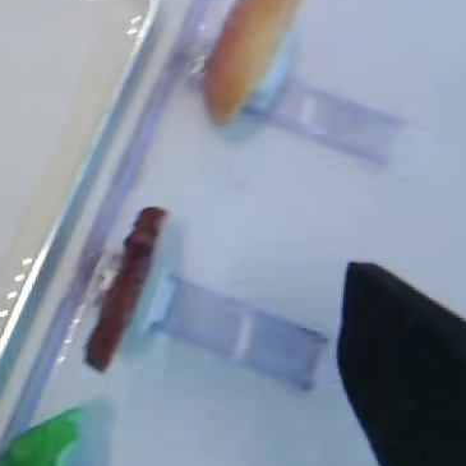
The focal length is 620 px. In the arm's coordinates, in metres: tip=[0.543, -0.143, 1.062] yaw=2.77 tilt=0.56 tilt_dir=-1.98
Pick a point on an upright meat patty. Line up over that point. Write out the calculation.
Upright meat patty: at (128, 284)
Where the gripper would land: (133, 293)
Error right in the image ≈ -0.002 m
Error up in the image ≈ 0.005 m
Image right, in the arm's axes = (cos(yaw), sin(yaw)) = (cos(2.77), sin(2.77)) = (-0.932, 0.363)
Image up, in the arm's axes = (-sin(yaw), cos(yaw)) = (-0.363, -0.932)
Move = error right × image right + error up × image up = -0.002 × (-0.932, 0.363) + 0.005 × (-0.363, -0.932) = (0.000, -0.005) m
Goal = tip + move = (0.543, -0.143) + (0.000, -0.005) = (0.543, -0.148) m
Distance to move = √(0.000² + (-0.005)²) = 0.005 m
Already lined up (within 0.02 m)? 0.005 < 0.02, so yes
